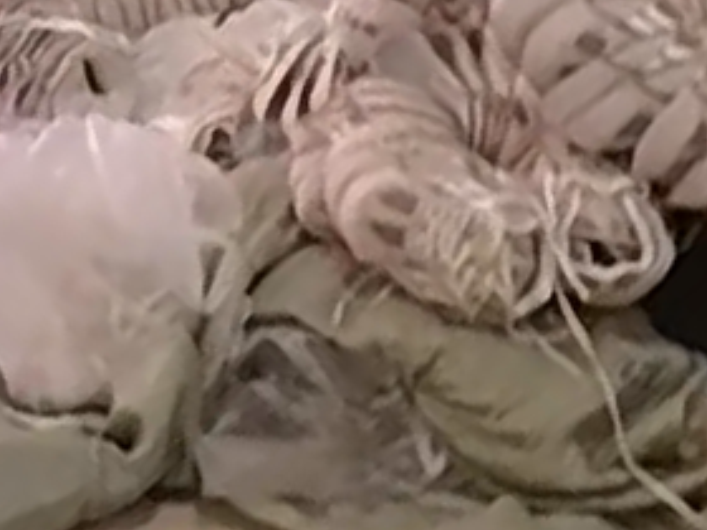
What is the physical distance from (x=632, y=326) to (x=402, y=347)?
1.118 feet

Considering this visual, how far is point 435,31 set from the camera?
1.920 m

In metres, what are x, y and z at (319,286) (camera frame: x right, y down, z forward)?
(-0.040, 0.024, 1.685)

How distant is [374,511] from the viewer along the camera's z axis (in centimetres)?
158.4

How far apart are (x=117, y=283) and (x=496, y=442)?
470 mm

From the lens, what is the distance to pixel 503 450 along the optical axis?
158.4 centimetres

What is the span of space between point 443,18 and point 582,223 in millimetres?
402

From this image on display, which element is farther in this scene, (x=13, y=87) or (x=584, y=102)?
(x=13, y=87)

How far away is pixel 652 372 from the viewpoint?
1677 millimetres

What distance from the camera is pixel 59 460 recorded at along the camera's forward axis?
1545mm

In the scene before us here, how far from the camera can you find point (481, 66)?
192.3 cm

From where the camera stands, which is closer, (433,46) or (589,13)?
(589,13)

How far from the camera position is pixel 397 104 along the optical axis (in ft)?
6.084

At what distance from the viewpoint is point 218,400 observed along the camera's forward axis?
163.3 cm

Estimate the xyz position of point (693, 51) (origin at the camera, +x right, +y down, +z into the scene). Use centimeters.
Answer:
(38.1, -24.1, 168.5)

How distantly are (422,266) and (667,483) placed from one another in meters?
0.340

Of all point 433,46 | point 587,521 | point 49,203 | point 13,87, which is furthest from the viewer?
point 13,87

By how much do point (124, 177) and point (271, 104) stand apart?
1.356 feet

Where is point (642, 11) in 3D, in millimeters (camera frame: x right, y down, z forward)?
(333, -294, 1723)

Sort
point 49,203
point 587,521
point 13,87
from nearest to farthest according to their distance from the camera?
point 587,521 < point 49,203 < point 13,87

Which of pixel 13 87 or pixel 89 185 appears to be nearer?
pixel 89 185

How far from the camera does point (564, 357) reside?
5.473 feet

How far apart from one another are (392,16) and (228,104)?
0.406 m
